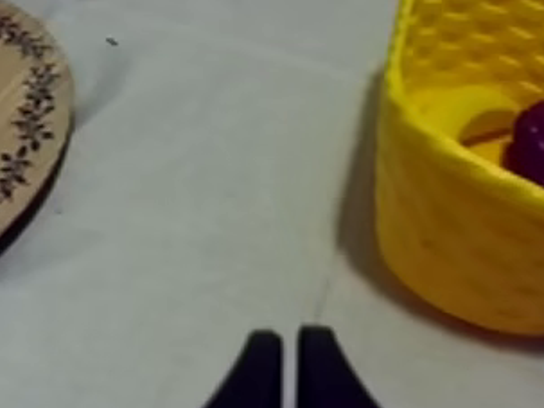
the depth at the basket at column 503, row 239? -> 0.275 m
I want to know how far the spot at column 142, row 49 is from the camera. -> 0.443 m
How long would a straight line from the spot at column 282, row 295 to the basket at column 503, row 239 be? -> 0.108 m
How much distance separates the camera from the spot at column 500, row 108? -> 0.442 m
